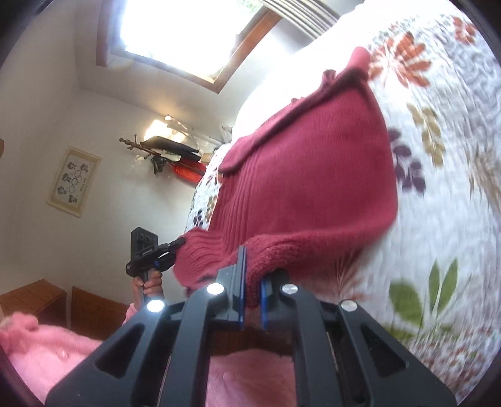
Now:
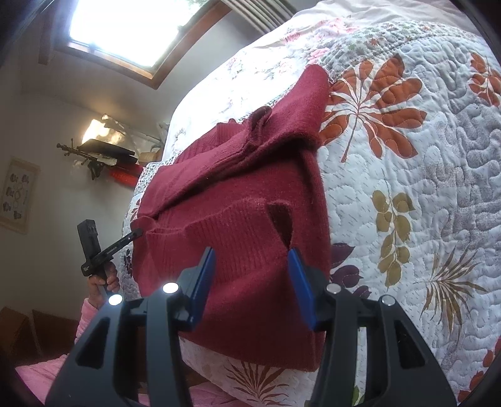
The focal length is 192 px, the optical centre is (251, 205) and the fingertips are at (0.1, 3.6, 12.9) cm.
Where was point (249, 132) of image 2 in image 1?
[324, 77]
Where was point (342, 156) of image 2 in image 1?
[383, 85]
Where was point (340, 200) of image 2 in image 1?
[387, 107]
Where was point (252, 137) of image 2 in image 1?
[327, 79]
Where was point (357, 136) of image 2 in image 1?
[390, 77]
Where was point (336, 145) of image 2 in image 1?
[378, 80]
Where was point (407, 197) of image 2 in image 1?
[431, 109]
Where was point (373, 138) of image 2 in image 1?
[401, 78]
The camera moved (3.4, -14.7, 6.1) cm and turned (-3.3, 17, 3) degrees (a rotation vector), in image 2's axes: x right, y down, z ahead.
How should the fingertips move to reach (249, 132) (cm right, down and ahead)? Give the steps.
In image 1: (324, 77)
Lens distortion: too large to triangulate
Estimated depth ≈ 19.1 cm
Right of the camera ≈ -0.2 cm
Down from the camera ≈ -7.6 cm
Offset = (right, down, depth) − fingertips = (-0.2, -7.6, 19.1) − (0.1, 3.6, 12.9) = (-0.3, -11.2, 6.2) cm
Between the fingers? no
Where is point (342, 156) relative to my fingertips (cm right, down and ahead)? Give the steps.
In image 1: (383, 85)
Lens distortion: too large to triangulate
Estimated depth ≈ 16.0 cm
Right of the camera ≈ 8.4 cm
Down from the camera ≈ -4.6 cm
Offset = (right, down, depth) − fingertips = (8.4, -4.6, 16.0) − (0.1, 3.6, 12.9) = (8.3, -8.2, 3.1) cm
Between the fingers? no
